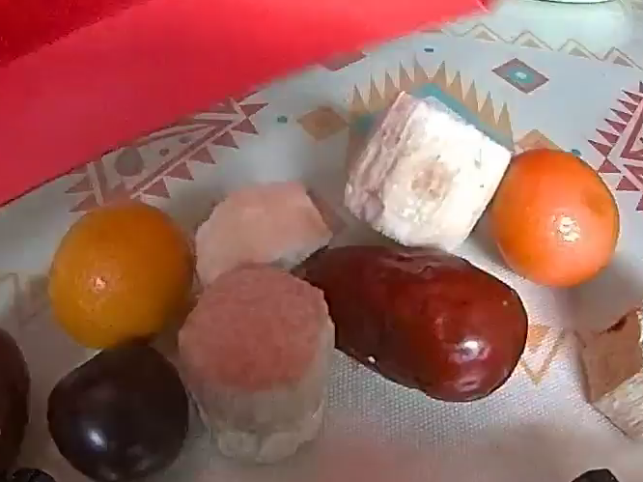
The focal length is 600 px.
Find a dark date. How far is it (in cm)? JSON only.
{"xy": [416, 315], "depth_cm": 11.0}
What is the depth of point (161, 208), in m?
0.160
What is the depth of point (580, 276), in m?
0.129
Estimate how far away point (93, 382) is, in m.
0.102
